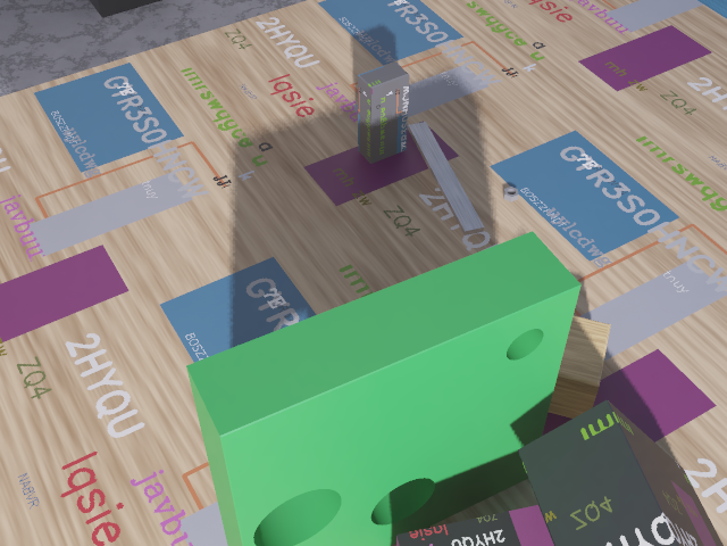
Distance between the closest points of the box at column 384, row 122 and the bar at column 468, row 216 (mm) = 10
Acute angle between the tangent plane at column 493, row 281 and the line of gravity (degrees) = 90
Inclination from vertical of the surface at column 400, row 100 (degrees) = 0
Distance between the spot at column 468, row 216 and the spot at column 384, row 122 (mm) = 92
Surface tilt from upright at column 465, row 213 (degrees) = 90
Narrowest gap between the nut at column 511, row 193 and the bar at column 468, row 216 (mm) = 26
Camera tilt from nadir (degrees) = 43
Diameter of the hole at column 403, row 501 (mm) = 36
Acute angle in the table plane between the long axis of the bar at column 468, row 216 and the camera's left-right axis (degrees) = 73
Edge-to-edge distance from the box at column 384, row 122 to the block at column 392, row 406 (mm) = 238
